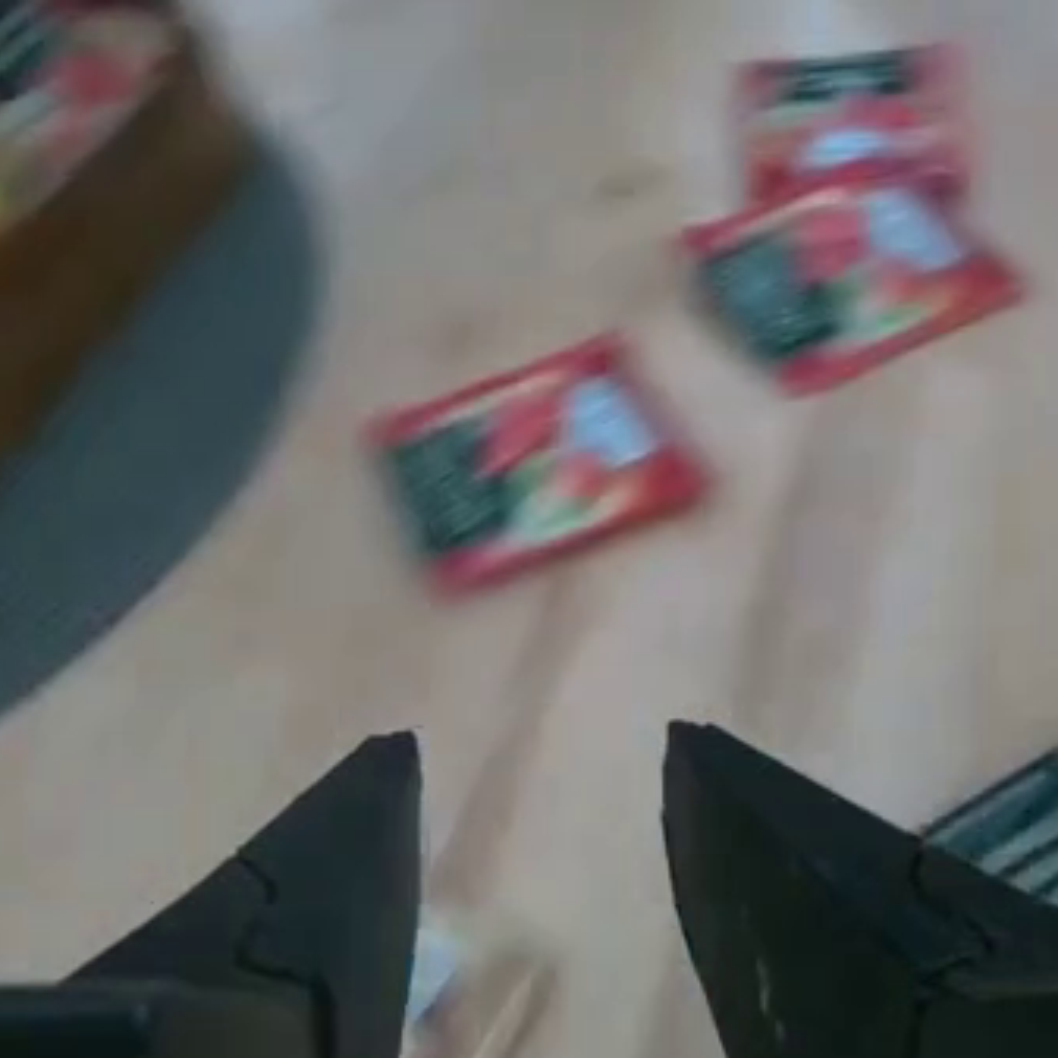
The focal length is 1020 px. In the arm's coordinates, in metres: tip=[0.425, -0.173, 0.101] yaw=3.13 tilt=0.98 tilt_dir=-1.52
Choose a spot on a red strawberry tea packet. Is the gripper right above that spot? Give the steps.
Red strawberry tea packet: pixel (538, 459)
Where the gripper would land: (548, 998)
Gap right in the image ≈ 0.005 m
Gap up in the image ≈ 0.132 m
Image right, in the arm's axes = (cos(yaw), sin(yaw)) = (cos(3.13), sin(3.13)) = (-1.000, 0.012)
Image up, in the arm's axes = (-sin(yaw), cos(yaw)) = (-0.012, -1.000)
Move = gap right × image right + gap up × image up = 0.005 × (-1.000, 0.012) + 0.132 × (-0.012, -1.000) = (-0.007, -0.132) m
New position = tip + move = (0.425, -0.173) + (-0.007, -0.132) = (0.418, -0.305) m
Length of the move = √((-0.007)² + (-0.132)²) = 0.132 m
Lined up (within 0.02 m)? 0.132 ≥ 0.02, so no
